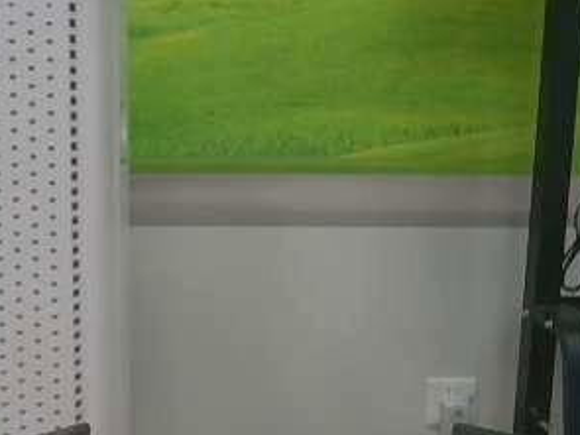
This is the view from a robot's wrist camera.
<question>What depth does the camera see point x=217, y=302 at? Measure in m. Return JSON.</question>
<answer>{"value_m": 1.25}</answer>
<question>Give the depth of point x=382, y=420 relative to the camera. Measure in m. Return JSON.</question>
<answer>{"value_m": 1.31}</answer>
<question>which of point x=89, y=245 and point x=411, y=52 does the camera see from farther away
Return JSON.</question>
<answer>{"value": "point x=411, y=52"}</answer>
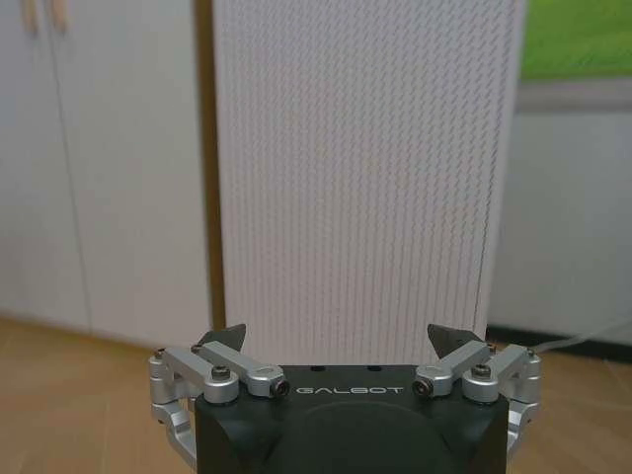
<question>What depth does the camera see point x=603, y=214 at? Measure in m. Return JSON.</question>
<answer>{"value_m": 0.94}</answer>
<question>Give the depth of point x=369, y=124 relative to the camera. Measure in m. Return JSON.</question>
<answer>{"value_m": 0.65}</answer>
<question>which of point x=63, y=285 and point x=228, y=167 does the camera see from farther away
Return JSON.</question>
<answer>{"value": "point x=63, y=285"}</answer>
